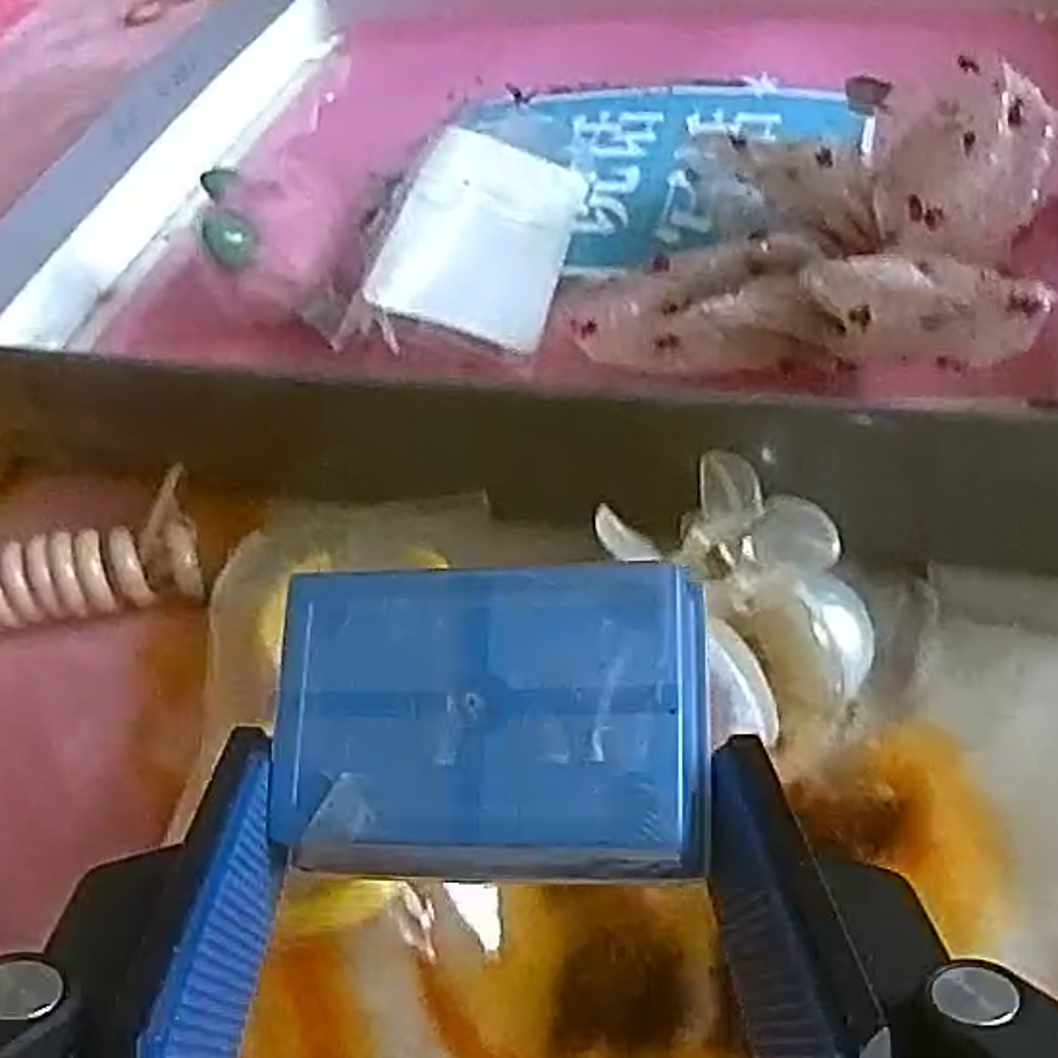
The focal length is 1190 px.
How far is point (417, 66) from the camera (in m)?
0.37
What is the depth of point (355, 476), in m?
0.23
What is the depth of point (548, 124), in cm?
32.2
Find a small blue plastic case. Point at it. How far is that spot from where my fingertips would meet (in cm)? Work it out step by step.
Where the fingertips would meet: pixel (505, 801), depth ≈ 12.9 cm
Small blue plastic case: pixel (467, 725), depth ≈ 10.7 cm
Ahead = object depth − fingertip depth = 10.7 − 12.9 = -2.2 cm
Right of the fingertips ≈ -0.4 cm
Down from the fingertips ≈ -1.4 cm
Total distance = √(ahead² + right² + down²) = √((-2.2)² + (-0.4)² + (-1.4)²) = 2.6 cm
